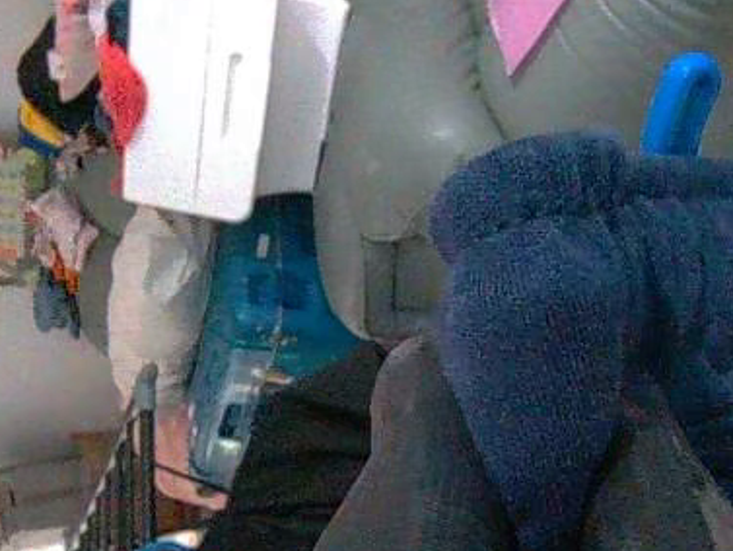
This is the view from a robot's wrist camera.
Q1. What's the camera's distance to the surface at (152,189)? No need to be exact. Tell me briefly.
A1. 46 inches or so.

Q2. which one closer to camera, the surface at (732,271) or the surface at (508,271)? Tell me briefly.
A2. Going with the surface at (508,271).

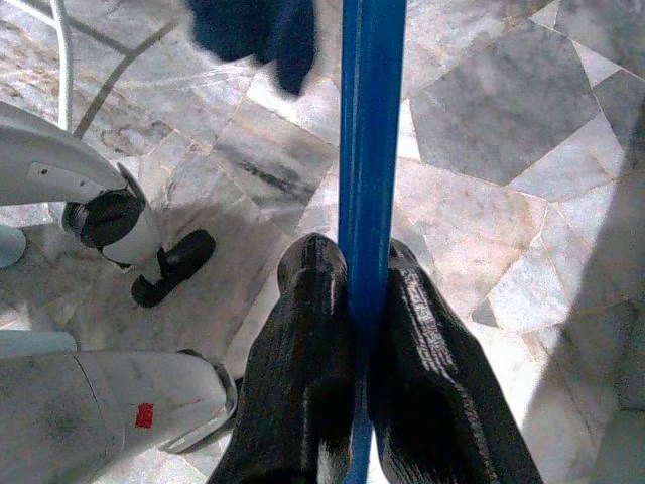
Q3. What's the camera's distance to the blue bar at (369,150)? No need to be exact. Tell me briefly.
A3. 3 inches or so.

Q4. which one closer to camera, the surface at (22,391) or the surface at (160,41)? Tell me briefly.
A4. Going with the surface at (22,391).

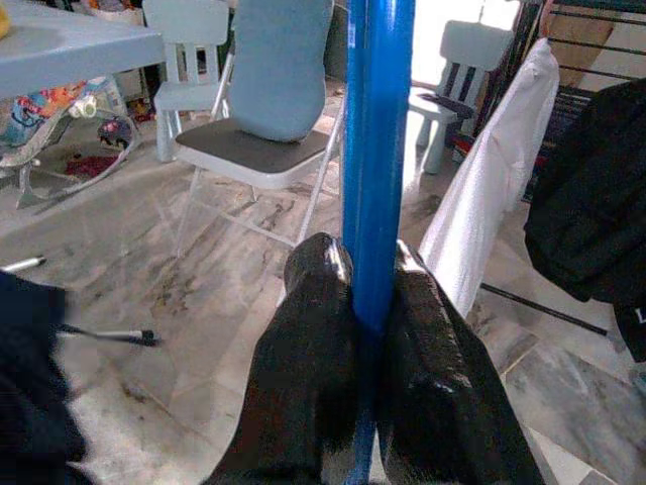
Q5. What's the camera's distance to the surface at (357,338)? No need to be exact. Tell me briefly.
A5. 3 inches or so.

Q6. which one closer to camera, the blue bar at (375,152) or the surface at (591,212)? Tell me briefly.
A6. Going with the blue bar at (375,152).

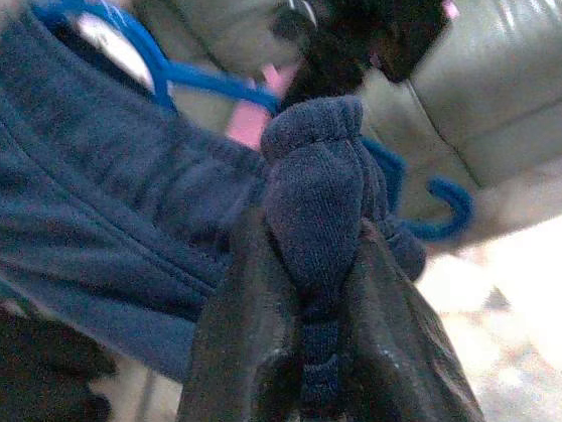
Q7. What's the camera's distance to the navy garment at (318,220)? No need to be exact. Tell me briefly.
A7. 3 inches or so.

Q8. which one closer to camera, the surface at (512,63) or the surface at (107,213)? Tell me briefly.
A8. Going with the surface at (107,213).

